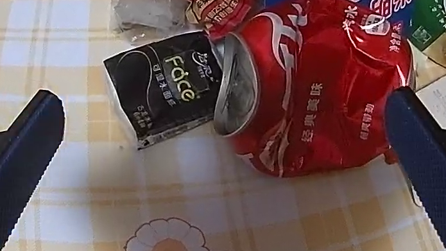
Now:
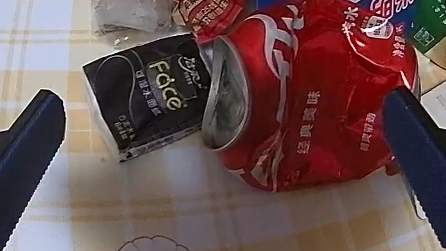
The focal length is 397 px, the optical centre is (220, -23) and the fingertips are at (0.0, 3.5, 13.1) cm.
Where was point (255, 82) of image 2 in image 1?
[263, 74]
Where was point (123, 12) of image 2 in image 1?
[140, 11]
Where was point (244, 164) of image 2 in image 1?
[253, 148]
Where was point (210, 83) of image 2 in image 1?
[221, 76]
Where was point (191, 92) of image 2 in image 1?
[204, 85]
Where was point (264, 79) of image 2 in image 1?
[272, 71]
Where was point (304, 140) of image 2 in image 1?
[308, 128]
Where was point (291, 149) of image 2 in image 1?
[295, 137]
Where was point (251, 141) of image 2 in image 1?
[259, 127]
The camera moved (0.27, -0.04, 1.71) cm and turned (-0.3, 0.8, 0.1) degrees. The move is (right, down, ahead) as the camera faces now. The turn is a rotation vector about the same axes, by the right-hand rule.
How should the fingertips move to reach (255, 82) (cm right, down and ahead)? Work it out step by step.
In image 1: (263, 74)
Lens distortion: too large to triangulate
Estimated depth: about 14.5 cm
Right of the camera = (x - centre x) * depth / focal length = (255 - 220) * 14.5 / 397 = 1.3 cm
Down from the camera = (y - centre y) * depth / focal length = (82 - (-23)) * 14.5 / 397 = 3.8 cm
From the fingertips = (right, down, depth) - fingertips = (1.3, 3.8, 14.5) - (0.0, 3.5, 13.1) = (1.3, 0.3, 1.4) cm
Between the fingers? maybe
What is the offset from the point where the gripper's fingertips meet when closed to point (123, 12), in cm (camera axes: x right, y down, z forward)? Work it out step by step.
In image 1: (140, 11)
Lens distortion: too large to triangulate
Estimated depth: about 21.0 cm
Right of the camera: about -5.3 cm
Down from the camera: about 1.9 cm
From the fingertips = (right, down, depth) - fingertips = (-5.3, 1.9, 21.0) - (0.0, 3.5, 13.1) = (-5.3, -1.6, 7.9) cm
Between the fingers? no
